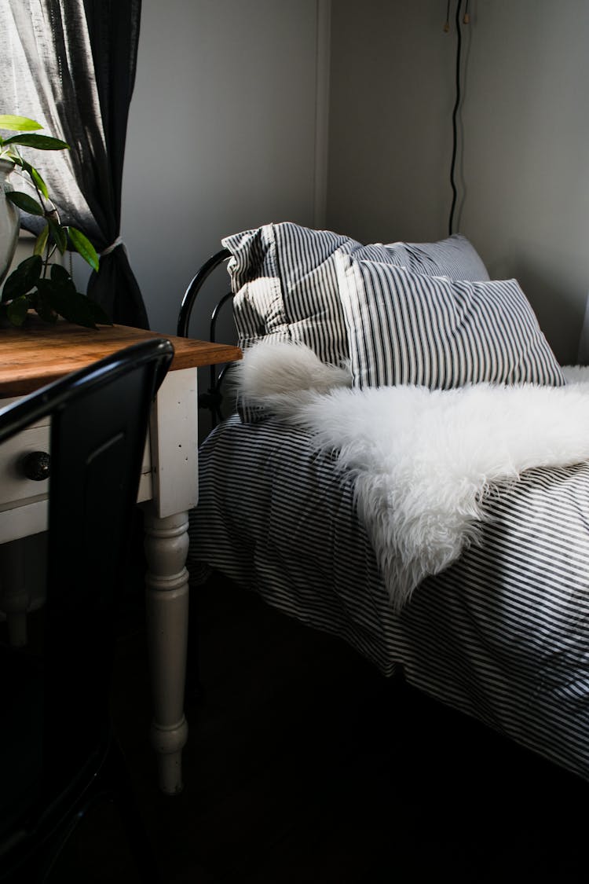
Judging from the image, how far is the white painted wood leg at x=169, y=638 from the bed headboard at x=184, y=324, in m? Number only.
0.86
